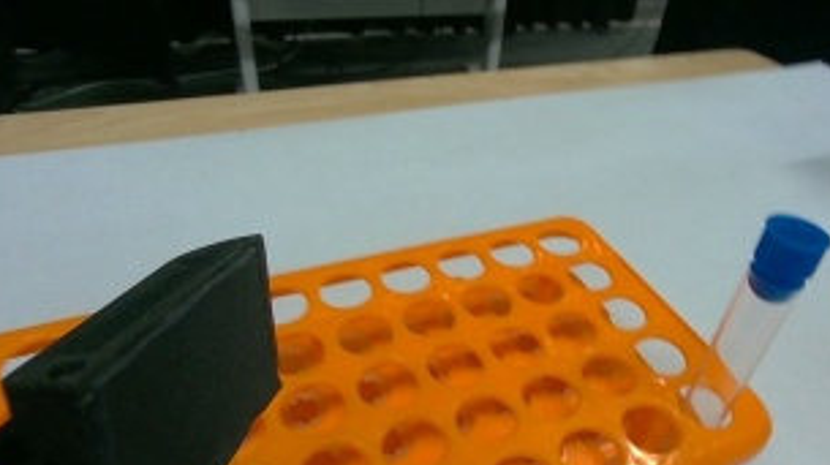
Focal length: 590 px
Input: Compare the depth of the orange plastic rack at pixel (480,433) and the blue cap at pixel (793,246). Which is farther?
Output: The orange plastic rack
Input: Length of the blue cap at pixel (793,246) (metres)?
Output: 0.022m
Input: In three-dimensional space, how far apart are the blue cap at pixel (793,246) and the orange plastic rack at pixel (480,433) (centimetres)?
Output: 10.1cm
